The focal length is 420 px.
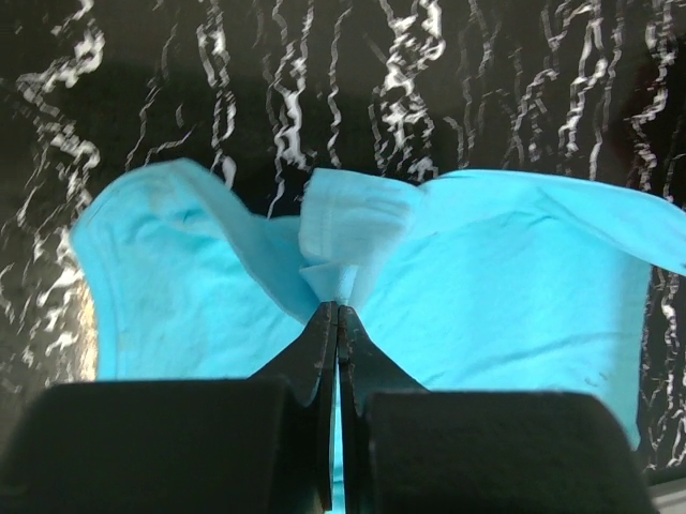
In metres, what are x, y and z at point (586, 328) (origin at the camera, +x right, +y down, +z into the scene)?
(0.294, 0.082, 0.503)

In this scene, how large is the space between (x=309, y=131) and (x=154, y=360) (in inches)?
8.98

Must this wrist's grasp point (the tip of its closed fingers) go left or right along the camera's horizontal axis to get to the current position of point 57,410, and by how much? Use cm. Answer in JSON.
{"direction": "left", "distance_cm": 2.1}

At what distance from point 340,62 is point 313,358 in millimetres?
331

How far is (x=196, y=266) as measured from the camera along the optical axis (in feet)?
1.098

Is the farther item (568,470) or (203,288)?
(203,288)

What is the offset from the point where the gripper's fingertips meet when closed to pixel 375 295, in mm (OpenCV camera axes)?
(31, 13, 245)

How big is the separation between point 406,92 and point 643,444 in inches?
22.65

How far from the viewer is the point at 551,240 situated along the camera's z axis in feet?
1.532

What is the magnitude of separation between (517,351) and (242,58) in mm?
406

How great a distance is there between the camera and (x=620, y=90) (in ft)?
1.575

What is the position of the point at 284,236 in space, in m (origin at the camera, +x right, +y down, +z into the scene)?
(-0.049, -0.020, 0.340)

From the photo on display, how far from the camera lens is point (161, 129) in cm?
31.8

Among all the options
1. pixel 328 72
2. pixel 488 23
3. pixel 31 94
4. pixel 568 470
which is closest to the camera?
pixel 568 470

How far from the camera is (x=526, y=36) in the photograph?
42.6 cm

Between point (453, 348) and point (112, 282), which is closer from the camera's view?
point (112, 282)

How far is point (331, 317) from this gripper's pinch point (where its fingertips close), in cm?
2.3

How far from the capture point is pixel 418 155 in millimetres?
398

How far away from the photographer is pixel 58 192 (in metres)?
0.299

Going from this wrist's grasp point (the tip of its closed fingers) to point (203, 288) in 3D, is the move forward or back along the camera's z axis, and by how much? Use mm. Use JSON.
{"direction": "forward", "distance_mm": 189}

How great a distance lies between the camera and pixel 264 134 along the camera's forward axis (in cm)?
34.6

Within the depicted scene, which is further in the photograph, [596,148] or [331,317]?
[596,148]

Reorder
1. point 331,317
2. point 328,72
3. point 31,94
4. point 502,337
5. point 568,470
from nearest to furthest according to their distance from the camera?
point 568,470 < point 331,317 < point 31,94 < point 328,72 < point 502,337

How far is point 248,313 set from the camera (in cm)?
35.4

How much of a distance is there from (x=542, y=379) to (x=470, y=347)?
0.388 feet

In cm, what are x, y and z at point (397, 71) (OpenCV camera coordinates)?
(4.8, -17.4, 38.0)

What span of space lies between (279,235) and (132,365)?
15.5 centimetres
